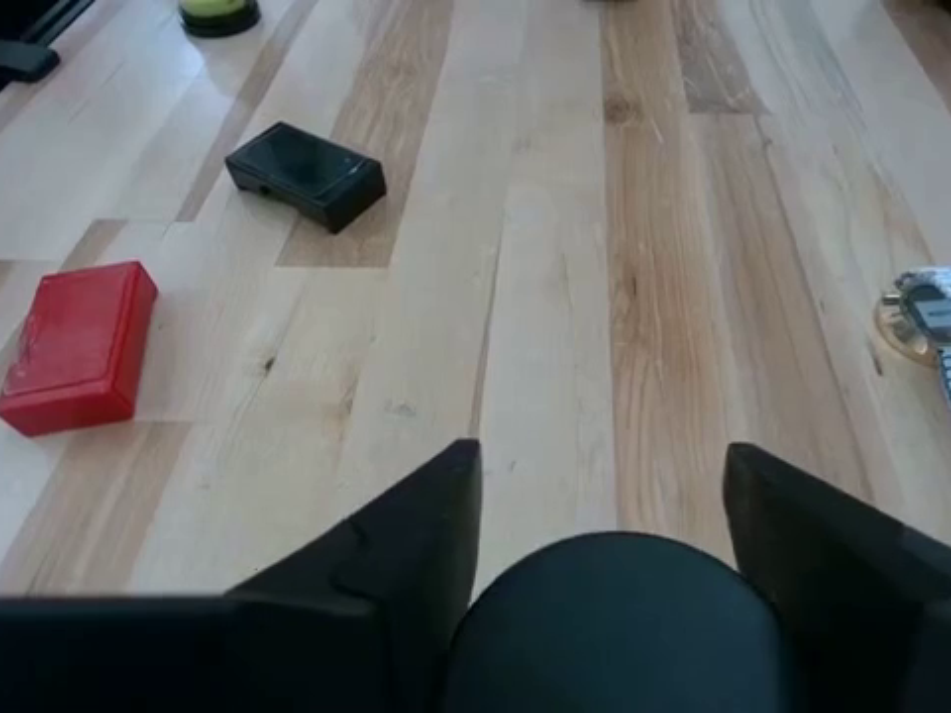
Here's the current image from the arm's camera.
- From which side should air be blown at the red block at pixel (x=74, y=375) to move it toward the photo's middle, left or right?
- left
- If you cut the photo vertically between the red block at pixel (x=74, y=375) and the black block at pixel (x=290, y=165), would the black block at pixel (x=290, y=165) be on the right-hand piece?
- yes
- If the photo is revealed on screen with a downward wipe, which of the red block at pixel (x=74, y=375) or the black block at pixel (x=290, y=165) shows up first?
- the black block
